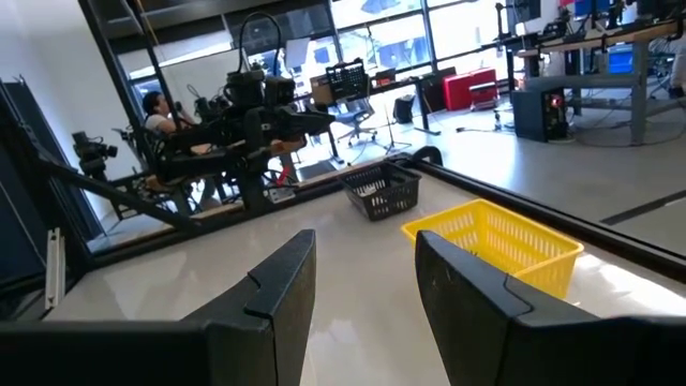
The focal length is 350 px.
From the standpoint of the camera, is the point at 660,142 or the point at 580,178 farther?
the point at 660,142

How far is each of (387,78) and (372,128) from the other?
0.548 m

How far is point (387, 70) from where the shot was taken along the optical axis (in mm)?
3756

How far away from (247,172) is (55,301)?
40.1cm

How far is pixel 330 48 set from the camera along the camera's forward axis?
3.721 metres

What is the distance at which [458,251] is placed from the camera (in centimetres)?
9.0

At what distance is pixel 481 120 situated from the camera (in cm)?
400.8

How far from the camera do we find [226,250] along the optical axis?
65.2 centimetres

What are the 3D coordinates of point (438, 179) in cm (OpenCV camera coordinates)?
(20.0, -2.5, 71.4)

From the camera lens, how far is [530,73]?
129.50 inches

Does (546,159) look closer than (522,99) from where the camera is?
Yes

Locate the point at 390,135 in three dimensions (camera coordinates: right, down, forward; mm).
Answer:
(532, -599, 3740)

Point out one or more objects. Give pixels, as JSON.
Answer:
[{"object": "seated person", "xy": [153, 107]}]

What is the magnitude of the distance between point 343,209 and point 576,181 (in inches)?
86.99

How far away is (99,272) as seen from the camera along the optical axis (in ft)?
2.318

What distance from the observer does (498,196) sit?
55.8 cm

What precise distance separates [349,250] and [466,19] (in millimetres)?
4311

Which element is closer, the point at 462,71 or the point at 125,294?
the point at 125,294
